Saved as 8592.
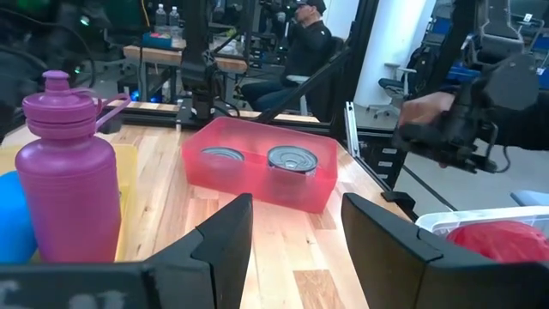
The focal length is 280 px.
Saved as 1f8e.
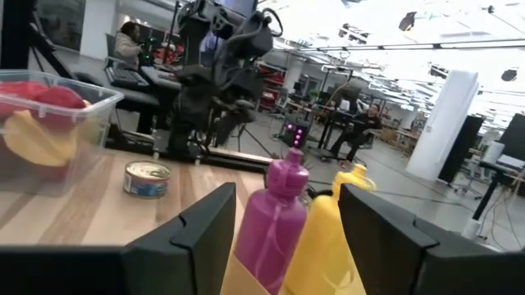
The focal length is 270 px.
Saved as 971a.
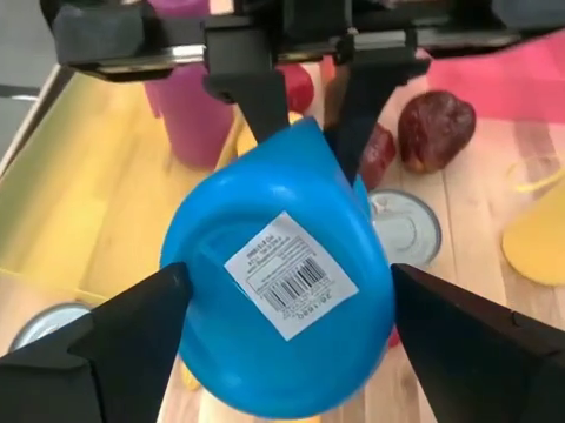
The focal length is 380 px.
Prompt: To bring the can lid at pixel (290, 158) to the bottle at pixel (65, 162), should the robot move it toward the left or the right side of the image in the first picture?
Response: left

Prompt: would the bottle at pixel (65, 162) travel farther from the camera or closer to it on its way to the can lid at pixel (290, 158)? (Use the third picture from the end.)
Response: farther

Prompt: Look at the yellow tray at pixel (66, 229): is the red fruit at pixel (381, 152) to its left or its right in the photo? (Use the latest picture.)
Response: right

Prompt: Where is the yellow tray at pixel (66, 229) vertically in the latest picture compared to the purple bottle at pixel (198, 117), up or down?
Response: down

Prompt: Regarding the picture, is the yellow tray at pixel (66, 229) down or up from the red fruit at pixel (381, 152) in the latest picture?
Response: down

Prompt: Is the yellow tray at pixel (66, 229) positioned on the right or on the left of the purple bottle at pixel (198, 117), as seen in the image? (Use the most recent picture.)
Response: left

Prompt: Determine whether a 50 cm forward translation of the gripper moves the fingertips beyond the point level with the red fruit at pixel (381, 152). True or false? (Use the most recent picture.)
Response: true

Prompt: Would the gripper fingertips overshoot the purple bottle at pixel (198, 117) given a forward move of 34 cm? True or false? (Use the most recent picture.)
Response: true

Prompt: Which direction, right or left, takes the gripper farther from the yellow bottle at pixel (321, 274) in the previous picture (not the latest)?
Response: left

